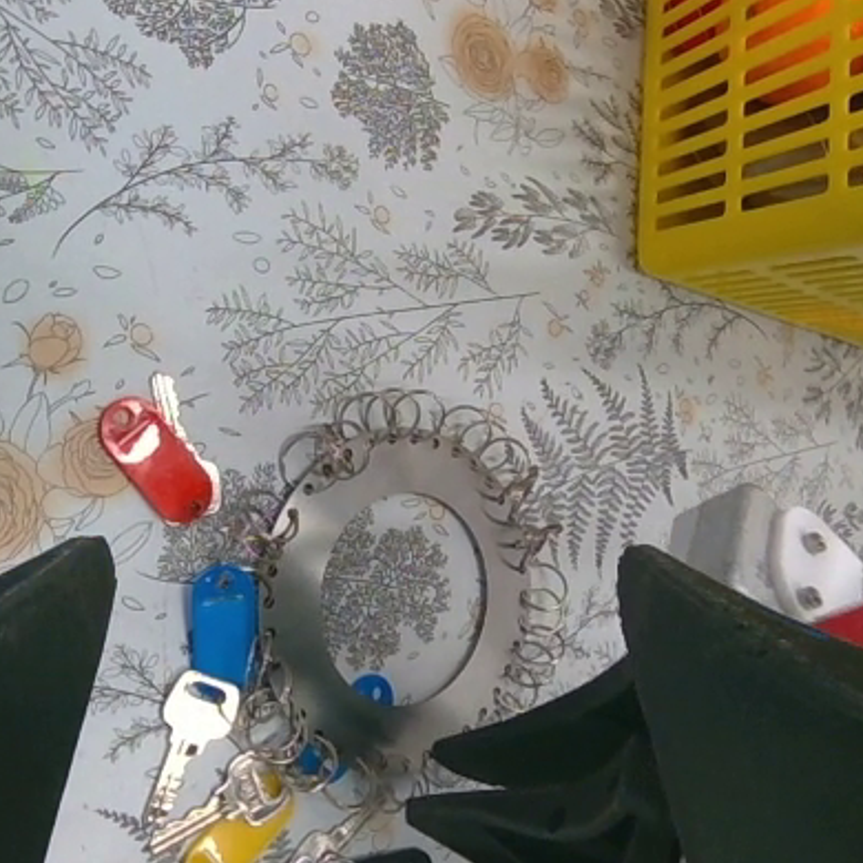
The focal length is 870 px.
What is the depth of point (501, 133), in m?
0.396
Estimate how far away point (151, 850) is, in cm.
29.4
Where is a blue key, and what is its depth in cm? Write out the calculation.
Position in the image: (222, 591)
Opposite edges: (224, 565), (224, 680)
Size in pixels = 680 − 565 = 115 px
Real size ≈ 4.1 cm
Depth = focal length × real size / size in pixels = 870 × 4.1 / 115 = 31.0 cm
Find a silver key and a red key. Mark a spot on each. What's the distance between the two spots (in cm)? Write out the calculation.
Silver key: pixel (202, 706), depth ≈ 30.5 cm
Red key: pixel (144, 437), depth ≈ 29.4 cm
Gap in the image plane ≈ 9.6 cm
Depth gap = 30.5 − 29.4 = 1.1 cm
Total distance = √(gap in the image plane² + depth gap²) = √(9.6² + 1.1²) = 9.7 cm
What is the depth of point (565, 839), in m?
0.252
